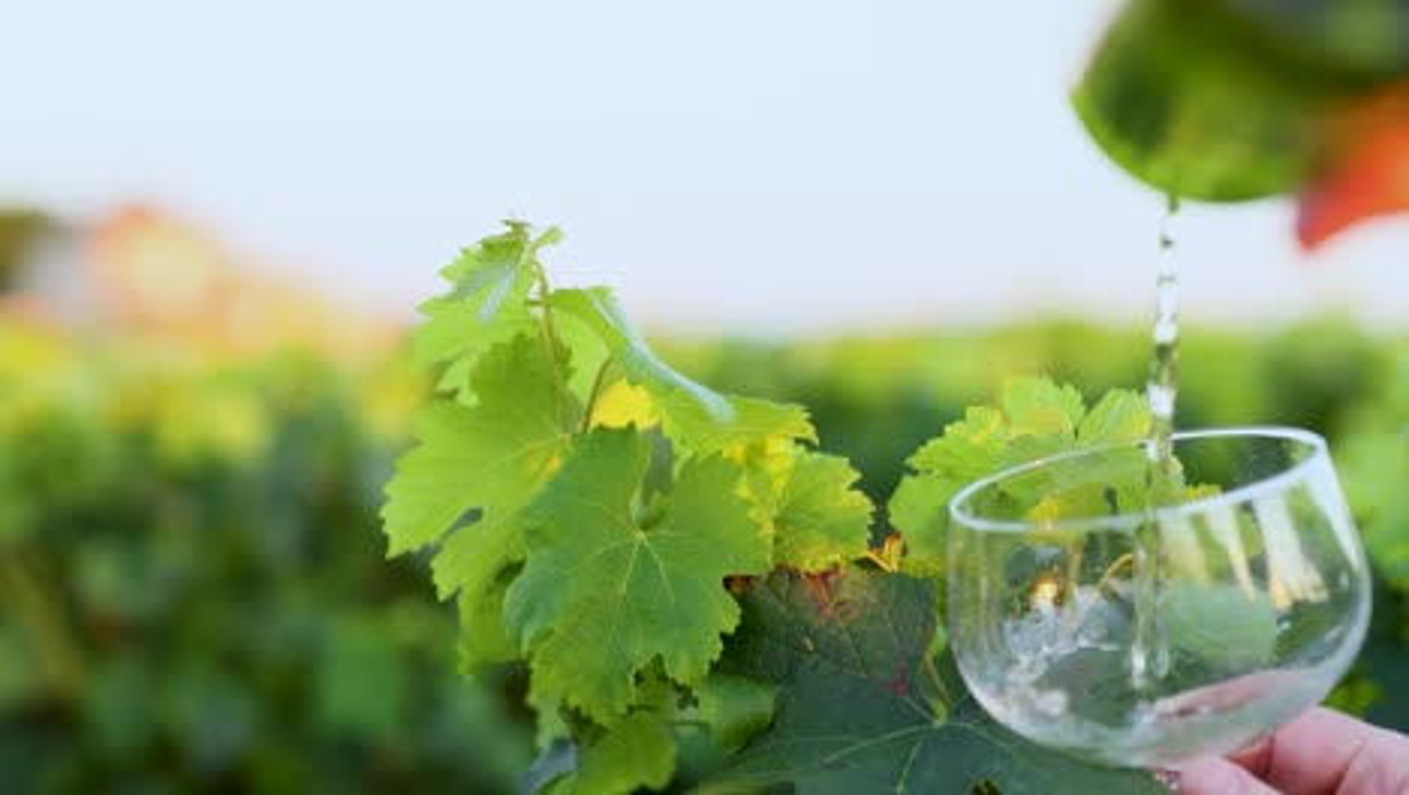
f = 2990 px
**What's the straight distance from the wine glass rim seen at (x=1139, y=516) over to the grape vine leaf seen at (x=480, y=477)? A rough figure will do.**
Roughly 187 millimetres.

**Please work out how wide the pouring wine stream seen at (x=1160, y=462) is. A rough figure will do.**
5 millimetres or so.

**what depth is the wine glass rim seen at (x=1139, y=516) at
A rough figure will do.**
621 millimetres or so.

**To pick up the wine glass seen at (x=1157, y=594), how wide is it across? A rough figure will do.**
Around 91 millimetres across.

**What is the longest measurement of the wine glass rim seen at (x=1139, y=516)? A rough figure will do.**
84 millimetres or so.

